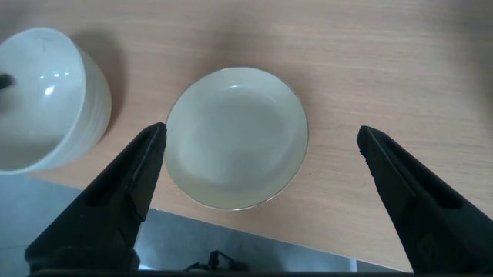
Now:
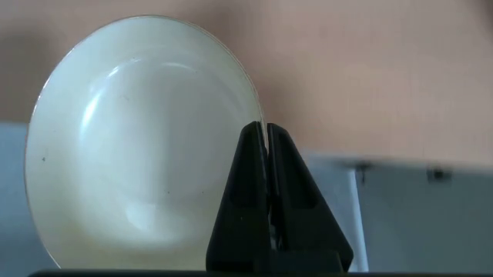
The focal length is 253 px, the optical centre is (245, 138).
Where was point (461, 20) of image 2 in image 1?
[475, 132]
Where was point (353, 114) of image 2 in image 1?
[365, 212]
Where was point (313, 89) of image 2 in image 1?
[326, 180]
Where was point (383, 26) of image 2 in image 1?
[399, 126]
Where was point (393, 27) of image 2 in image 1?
[408, 128]
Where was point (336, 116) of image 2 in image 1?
[348, 212]
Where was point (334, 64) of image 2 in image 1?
[349, 157]
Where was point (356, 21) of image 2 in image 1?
[372, 117]
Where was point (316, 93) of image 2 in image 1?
[329, 185]
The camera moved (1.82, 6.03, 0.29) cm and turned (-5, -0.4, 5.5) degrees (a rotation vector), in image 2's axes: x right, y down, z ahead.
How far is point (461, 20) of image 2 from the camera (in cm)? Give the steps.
In image 1: (475, 132)
Lens distortion: small
Corrected for the turn = (475, 132) rotated by (5, 0.4, -5.5) degrees = (478, 87)
Disparity in y = 87 − 20 = 67 px
Pixels from centre = 87 − 138 = -51 px
Depth = (focal length × move down − pixels from centre × move ahead) ÷ disparity = (253 × 6.03 − (-51) × 0.29) ÷ 67 = (1525.59 − (-14.79)) ÷ 67 = 1540.38 ÷ 67 = 23.0 cm
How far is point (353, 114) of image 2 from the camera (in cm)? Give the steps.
In image 1: (365, 212)
Lens distortion: small
Corrected for the turn = (365, 212) rotated by (5, 0.4, -5.5) degrees = (370, 177)
Disparity in y = 177 − 114 = 63 px
Pixels from centre = 177 − 138 = 39 px
Depth = (focal length × move down − pixels from centre × move ahead) ÷ disparity = (253 × 6.03 − 39 × 0.29) ÷ 63 = (1525.59 − 11.31) ÷ 63 = 1514.28 ÷ 63 = 24.0 cm
